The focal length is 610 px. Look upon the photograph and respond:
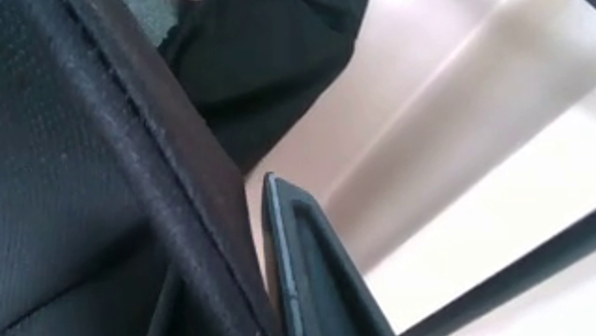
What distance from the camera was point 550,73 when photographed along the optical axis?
0.579 m

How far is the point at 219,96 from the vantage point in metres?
0.547

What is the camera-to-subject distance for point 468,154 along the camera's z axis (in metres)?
0.664

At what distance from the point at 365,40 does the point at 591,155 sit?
0.786ft

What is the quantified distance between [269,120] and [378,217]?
0.251 metres

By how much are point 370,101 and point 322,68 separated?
15.4 cm

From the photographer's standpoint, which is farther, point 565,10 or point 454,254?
point 454,254

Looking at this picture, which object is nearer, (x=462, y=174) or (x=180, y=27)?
(x=180, y=27)

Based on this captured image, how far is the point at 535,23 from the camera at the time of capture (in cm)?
56.6

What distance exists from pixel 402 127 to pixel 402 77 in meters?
0.058

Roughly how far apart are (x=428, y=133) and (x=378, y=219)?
150 millimetres

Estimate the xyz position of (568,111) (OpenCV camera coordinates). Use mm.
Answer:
(236, -49, 584)

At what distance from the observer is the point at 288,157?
0.803 metres

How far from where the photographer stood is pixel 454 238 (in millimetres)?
730

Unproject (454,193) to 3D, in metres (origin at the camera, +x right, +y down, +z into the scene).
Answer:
(0.169, 0.029, 0.699)

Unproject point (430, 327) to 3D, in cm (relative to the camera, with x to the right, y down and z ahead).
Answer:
(9.4, 11.5, 44.7)

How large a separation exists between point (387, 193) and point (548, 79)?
9.03 inches

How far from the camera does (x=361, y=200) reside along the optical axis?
2.547ft

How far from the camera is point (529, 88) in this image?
1.957 feet

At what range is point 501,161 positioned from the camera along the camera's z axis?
25.52 inches
